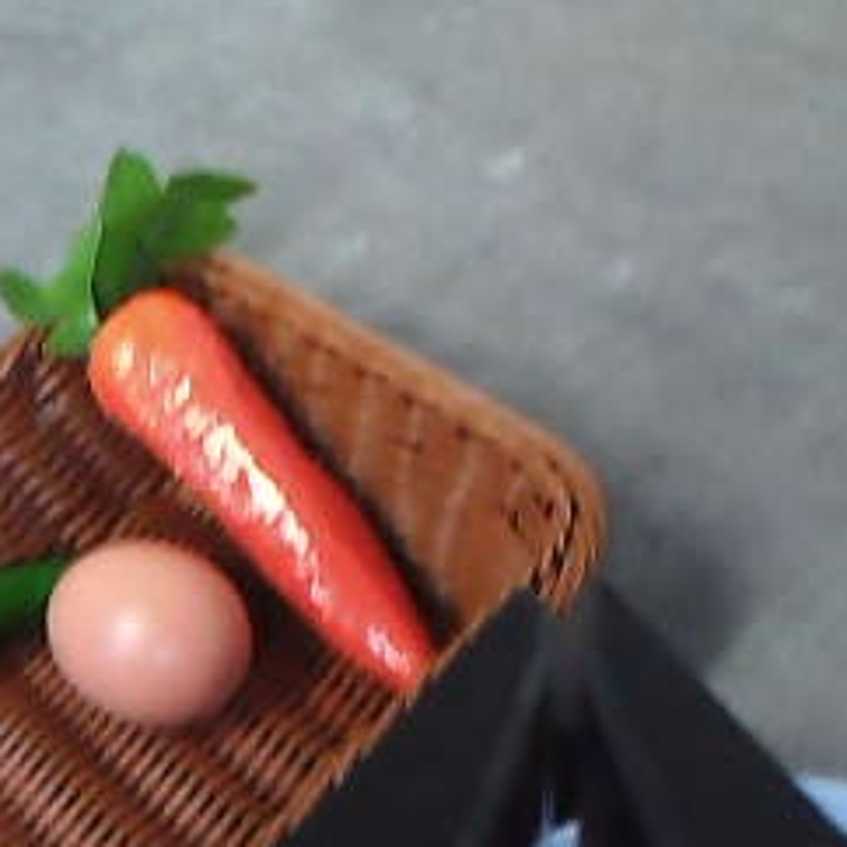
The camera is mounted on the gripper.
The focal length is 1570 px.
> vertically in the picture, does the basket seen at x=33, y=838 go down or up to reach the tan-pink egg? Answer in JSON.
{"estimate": "up"}
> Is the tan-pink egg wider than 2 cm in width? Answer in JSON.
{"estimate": true}
